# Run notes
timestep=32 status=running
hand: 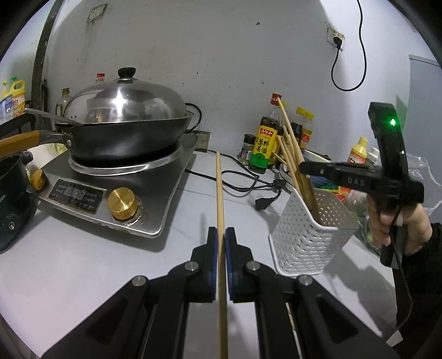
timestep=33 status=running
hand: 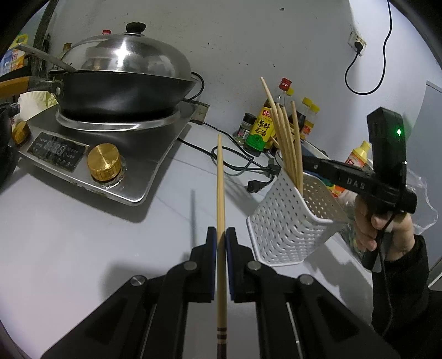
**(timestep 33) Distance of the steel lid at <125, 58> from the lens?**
About 6.2 inches.

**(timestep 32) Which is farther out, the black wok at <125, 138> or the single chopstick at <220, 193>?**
The black wok.

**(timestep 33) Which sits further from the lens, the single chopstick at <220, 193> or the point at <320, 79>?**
The point at <320, 79>.

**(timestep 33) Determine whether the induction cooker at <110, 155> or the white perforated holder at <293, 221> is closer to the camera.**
The induction cooker.

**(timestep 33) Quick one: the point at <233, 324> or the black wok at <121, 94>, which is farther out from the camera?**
The black wok at <121, 94>.

